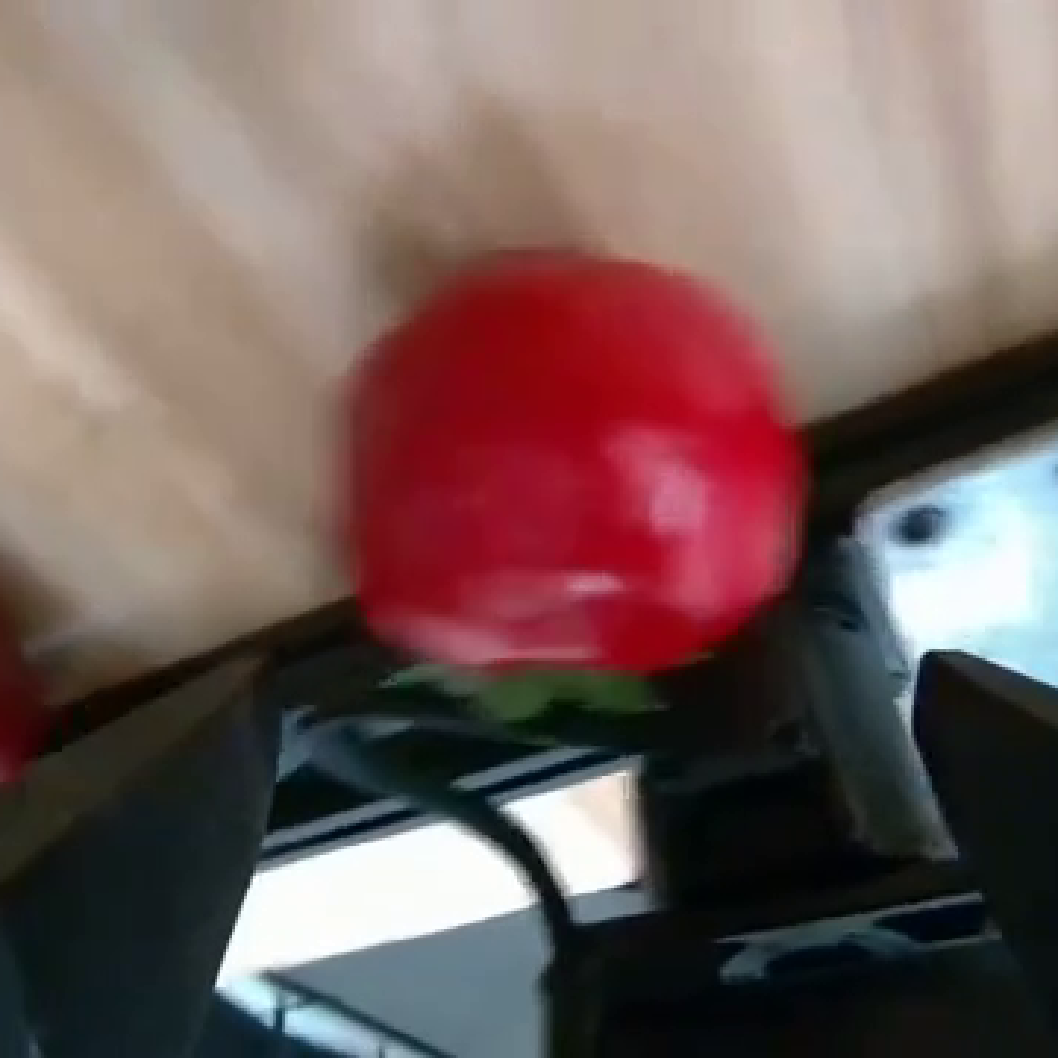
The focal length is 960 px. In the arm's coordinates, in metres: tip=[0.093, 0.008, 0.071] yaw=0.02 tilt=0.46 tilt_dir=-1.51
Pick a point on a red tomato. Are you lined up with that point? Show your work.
Red tomato: at (577, 498)
Going straight down, the gripper lands at: (580, 294)
Offset right in the picture ≈ -0.004 m
Offset up in the picture ≈ 0.008 m (measured in the arm's xy plane; from this camera angle, the point appears below the landing spot)
Picture right, in the arm's axes = (cos(yaw), sin(yaw)) = (cos(0.02), sin(0.02)) = (1.000, 0.020)
Picture up, in the arm's axes = (-sin(yaw), cos(yaw)) = (-0.020, 1.000)
Move = offset right × picture right + offset up × picture up = -0.004 × (1.000, 0.020) + 0.008 × (-0.020, 1.000) = (-0.004, 0.008) m
New position = tip + move = (0.093, 0.008) + (-0.004, 0.008) = (0.089, 0.016) m
Length of the move = √((-0.004)² + 0.008²) = 0.009 m
Lined up (within 0.02 m)? 0.009 < 0.02, so yes
